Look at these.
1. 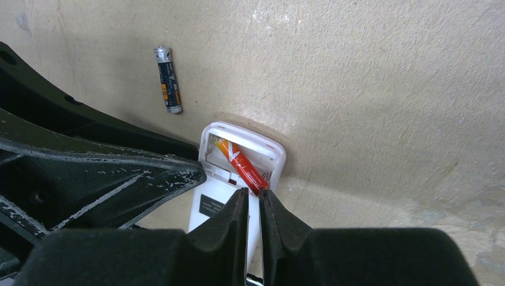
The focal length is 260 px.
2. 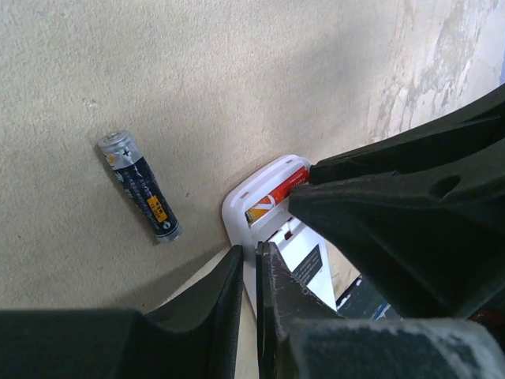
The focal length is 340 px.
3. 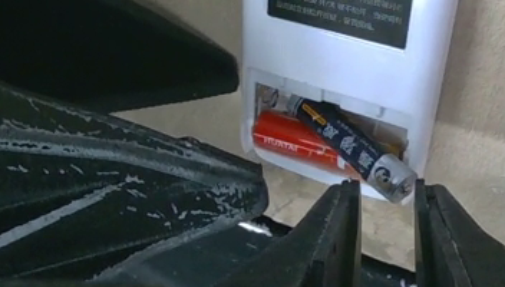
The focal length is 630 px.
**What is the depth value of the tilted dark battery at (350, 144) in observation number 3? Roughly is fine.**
16 cm

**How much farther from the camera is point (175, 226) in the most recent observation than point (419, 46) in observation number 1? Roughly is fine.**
4 cm

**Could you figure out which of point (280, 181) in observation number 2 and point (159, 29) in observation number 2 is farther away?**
Point (280, 181) in observation number 2

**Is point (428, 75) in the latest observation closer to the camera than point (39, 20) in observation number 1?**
Yes

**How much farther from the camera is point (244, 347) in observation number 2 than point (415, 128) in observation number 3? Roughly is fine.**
3 cm

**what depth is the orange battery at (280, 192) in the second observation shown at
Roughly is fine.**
16 cm

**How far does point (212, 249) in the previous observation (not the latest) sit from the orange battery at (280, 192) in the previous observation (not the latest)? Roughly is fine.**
4 cm

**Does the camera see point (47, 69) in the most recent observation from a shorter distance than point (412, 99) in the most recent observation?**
No

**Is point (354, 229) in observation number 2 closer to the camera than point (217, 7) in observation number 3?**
Yes

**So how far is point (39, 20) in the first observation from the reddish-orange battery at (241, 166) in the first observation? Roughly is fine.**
20 cm

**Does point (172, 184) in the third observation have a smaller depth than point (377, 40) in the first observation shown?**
No

